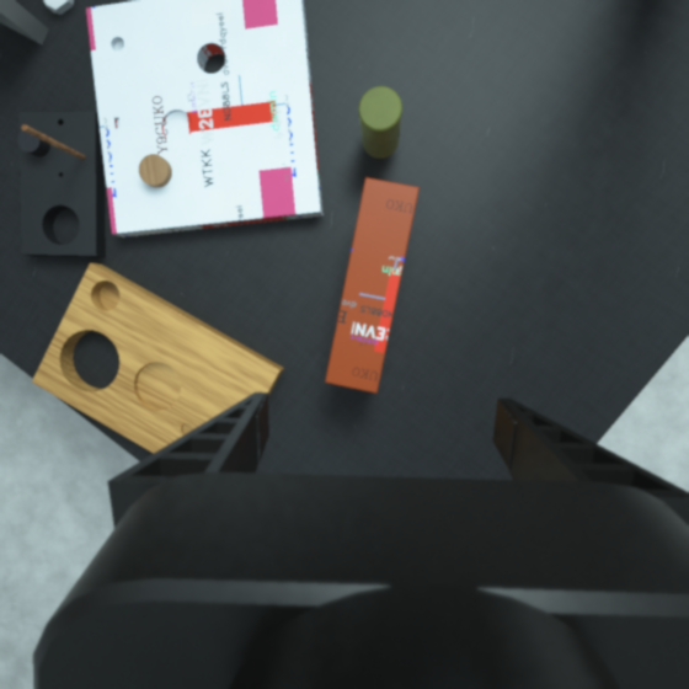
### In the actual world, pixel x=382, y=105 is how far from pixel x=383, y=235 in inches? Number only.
4

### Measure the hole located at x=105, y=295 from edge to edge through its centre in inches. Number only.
1

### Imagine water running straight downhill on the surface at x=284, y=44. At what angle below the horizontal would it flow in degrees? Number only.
0

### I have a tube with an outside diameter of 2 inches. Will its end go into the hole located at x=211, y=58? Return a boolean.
False

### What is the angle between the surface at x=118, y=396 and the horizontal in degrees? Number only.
0

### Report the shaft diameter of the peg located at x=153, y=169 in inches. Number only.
1

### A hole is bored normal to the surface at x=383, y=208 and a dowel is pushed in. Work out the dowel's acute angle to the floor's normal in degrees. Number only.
0

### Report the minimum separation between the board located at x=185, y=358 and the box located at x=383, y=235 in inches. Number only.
2

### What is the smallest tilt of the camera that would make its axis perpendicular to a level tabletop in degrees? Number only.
6

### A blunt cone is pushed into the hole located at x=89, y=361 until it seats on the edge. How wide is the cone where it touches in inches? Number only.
2

